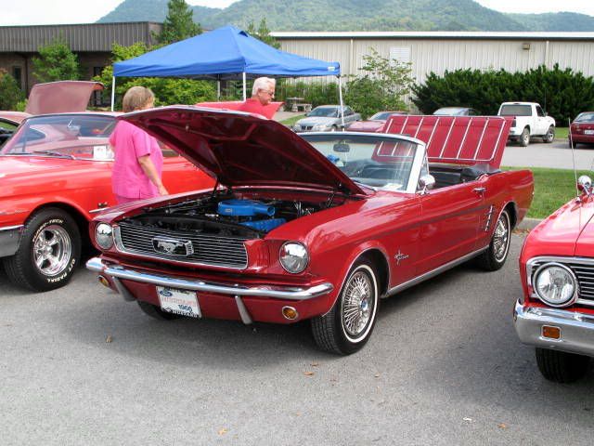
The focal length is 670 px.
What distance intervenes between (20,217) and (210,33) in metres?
7.89

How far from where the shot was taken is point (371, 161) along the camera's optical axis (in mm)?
5578

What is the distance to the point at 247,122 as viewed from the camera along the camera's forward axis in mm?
4480

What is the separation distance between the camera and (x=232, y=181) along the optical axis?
18.8ft

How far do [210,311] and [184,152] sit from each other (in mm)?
1679

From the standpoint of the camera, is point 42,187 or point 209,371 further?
point 42,187

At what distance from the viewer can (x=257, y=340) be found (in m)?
4.88

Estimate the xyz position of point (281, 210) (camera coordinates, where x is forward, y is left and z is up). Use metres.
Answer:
(5.20, 0.12, 0.10)

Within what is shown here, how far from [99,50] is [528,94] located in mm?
23518

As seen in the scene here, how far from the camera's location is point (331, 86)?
4100 cm

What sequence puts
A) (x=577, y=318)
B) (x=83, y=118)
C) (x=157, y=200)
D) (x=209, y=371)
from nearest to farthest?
(x=577, y=318) → (x=209, y=371) → (x=157, y=200) → (x=83, y=118)

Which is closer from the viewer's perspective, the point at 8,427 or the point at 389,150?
the point at 8,427

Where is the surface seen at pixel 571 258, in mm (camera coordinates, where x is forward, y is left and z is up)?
(3518, -1450, -189)

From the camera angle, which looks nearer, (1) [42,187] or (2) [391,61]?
(1) [42,187]

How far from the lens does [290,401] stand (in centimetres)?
388

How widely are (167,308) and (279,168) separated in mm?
1465

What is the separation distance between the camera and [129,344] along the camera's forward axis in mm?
4824

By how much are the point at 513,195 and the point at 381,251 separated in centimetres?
287

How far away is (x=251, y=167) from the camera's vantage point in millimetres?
5441

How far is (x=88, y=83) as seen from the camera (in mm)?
10445

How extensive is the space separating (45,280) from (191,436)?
3.21 meters

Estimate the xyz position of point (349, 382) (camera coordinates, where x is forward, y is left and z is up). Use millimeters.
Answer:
(4152, -327, -993)

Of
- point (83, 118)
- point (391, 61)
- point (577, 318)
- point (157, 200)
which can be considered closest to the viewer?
point (577, 318)
